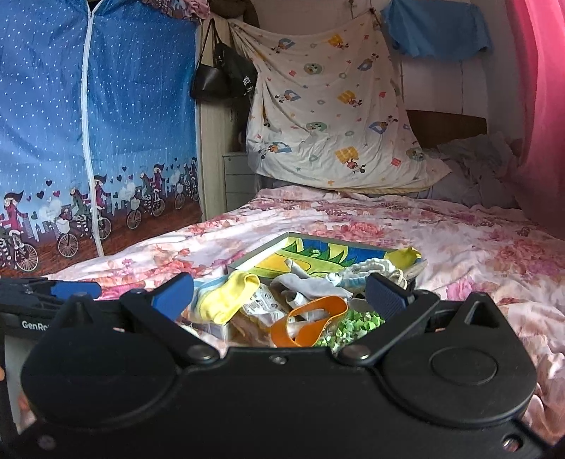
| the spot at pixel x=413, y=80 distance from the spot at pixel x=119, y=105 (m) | 1.750 |
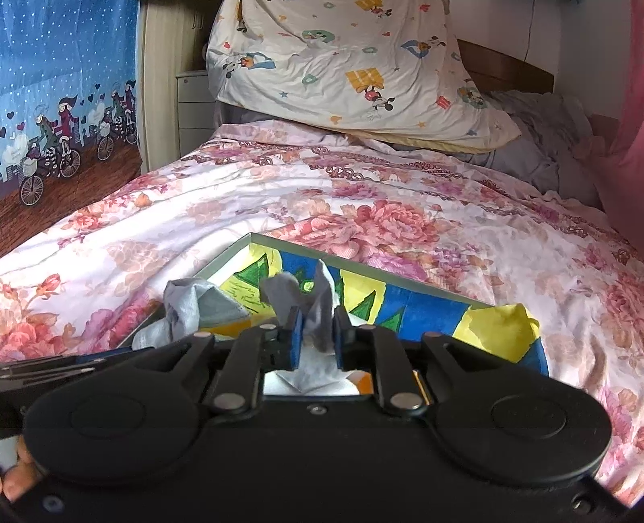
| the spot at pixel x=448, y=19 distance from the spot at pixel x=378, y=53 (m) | 0.388 |
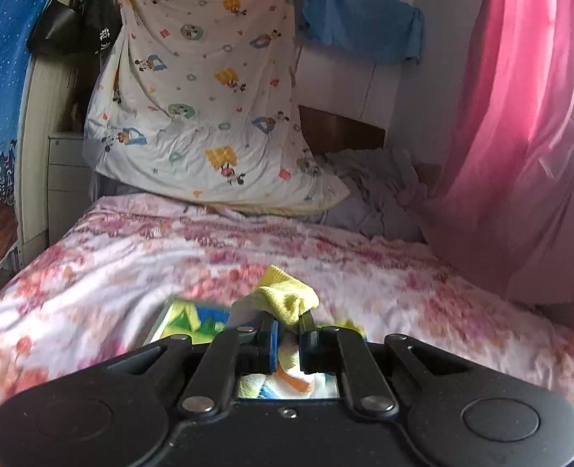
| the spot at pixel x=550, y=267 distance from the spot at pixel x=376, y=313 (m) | 0.650 |
